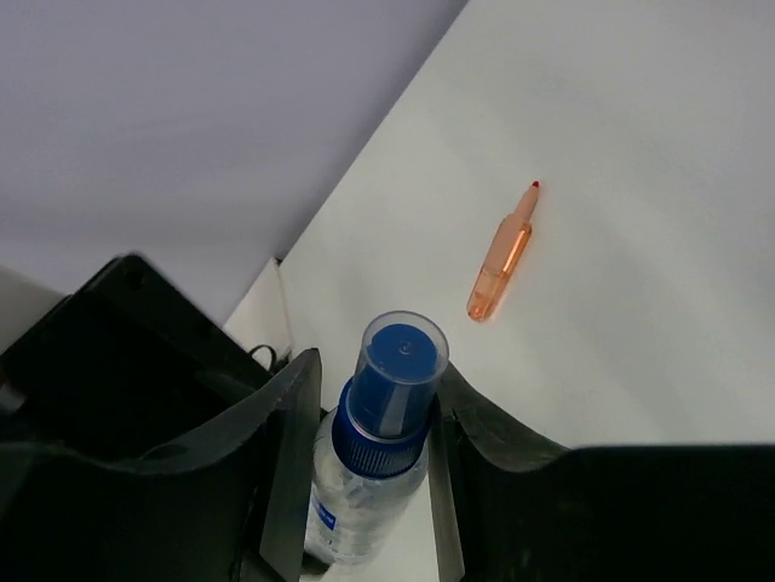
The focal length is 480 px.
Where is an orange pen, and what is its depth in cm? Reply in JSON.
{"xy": [500, 260], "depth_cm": 37.3}
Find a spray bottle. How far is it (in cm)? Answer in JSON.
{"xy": [386, 401], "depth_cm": 10.4}
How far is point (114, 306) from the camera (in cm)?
18.0
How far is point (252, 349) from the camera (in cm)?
67.8
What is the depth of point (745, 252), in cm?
25.2
